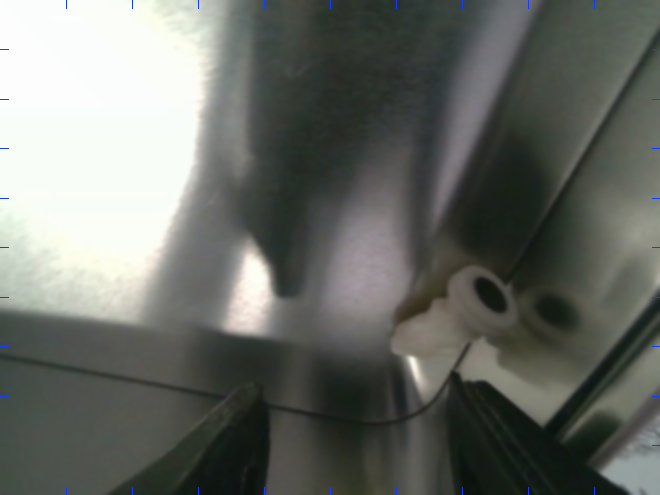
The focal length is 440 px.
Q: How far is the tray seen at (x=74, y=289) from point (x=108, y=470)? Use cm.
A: 4.9 centimeters
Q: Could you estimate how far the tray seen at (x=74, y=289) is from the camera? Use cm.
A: 11.9 centimeters
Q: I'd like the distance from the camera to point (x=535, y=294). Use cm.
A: 10.3 centimeters
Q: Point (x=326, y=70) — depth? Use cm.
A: 8.9 centimeters
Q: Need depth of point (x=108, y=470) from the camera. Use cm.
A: 11.9 centimeters
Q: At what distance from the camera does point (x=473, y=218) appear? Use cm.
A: 10.5 centimeters
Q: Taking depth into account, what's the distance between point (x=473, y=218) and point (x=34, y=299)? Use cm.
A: 11.5 centimeters
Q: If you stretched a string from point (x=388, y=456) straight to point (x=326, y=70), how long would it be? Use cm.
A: 11.1 centimeters
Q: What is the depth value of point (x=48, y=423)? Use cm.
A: 12.4 centimeters
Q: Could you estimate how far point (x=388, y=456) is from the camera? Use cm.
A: 13.4 centimeters
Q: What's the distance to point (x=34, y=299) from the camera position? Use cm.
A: 12.0 centimeters
